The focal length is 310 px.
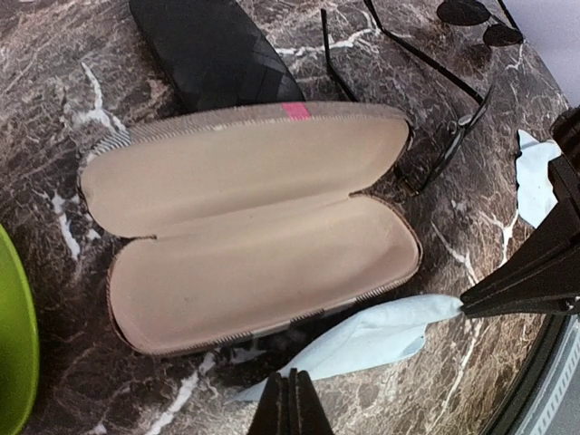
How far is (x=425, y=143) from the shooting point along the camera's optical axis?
221mm

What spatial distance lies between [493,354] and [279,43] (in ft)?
0.987

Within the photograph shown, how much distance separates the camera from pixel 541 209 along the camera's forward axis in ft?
0.836

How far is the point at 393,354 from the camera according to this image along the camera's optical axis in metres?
0.169

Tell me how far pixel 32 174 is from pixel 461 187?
0.304 metres

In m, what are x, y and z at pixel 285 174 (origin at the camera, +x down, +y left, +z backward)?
(-0.021, -0.001, -0.148)

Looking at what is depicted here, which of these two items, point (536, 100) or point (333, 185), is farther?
point (536, 100)

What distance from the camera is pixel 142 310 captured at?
0.414 feet

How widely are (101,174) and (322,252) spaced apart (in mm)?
117

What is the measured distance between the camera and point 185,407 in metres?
0.140

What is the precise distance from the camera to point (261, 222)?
16.0 cm

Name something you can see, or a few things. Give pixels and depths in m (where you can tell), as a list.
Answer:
- light blue cloth (380, 330)
- shut black case (213, 51): 0.148 m

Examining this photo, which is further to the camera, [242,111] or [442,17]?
[442,17]

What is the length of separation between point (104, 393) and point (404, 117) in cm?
20.7

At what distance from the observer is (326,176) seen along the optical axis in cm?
16.1

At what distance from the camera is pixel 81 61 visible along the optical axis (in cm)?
16.1

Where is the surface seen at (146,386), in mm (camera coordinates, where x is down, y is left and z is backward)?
(88, 72, -137)
